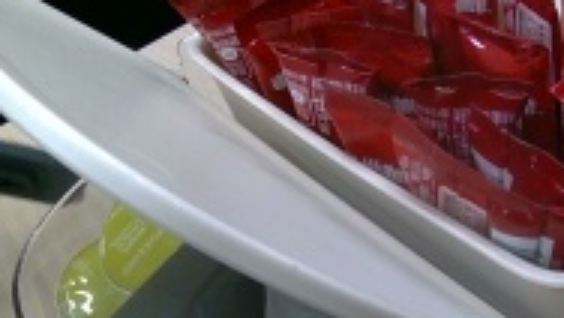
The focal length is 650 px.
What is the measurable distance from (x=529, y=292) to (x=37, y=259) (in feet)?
0.51

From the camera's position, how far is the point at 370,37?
0.16 m

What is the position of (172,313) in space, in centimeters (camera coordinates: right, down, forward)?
(-1.2, 1.7, 7.5)

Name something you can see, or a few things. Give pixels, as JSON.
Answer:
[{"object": "white hinged lid", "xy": [163, 145]}]

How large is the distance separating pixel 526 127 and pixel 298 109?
0.197ft

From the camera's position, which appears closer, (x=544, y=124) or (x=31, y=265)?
(x=544, y=124)

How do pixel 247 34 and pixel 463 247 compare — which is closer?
pixel 463 247

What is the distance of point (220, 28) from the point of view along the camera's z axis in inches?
7.70

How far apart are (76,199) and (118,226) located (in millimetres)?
36

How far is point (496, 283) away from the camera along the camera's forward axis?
11.5 cm

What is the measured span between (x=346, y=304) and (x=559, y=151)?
0.264ft

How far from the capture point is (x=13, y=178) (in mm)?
290

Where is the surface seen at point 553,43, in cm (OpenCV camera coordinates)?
(6.4, -2.8, 14.9)

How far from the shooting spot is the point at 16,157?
289 millimetres

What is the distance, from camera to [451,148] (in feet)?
0.46

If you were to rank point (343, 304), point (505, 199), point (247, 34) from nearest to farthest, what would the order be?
1. point (343, 304)
2. point (505, 199)
3. point (247, 34)

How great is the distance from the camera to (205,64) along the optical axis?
207 millimetres

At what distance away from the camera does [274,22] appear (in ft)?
0.56
